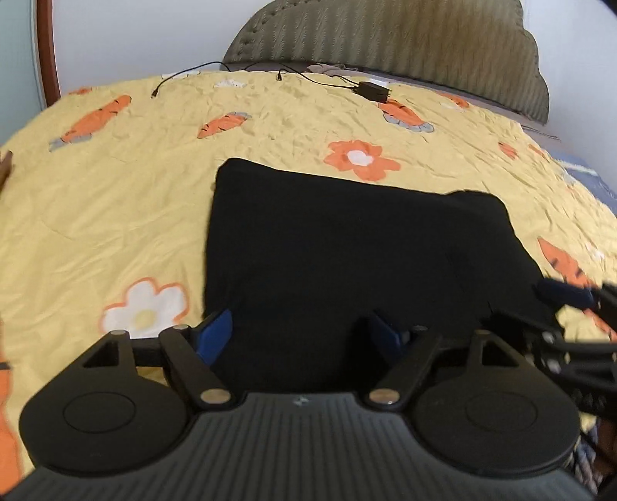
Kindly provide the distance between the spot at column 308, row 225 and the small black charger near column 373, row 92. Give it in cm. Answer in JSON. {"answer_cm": 52.8}
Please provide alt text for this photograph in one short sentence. A black piece of cloth lies on yellow floral bedding in front of a robotic gripper.
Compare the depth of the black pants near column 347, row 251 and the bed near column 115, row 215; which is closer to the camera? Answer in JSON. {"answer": "black pants"}
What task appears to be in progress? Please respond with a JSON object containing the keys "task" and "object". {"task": "folding or handling laundry", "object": "black cloth item"}
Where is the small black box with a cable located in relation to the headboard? In front of the headboard
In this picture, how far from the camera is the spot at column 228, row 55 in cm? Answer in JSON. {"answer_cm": 90.0}
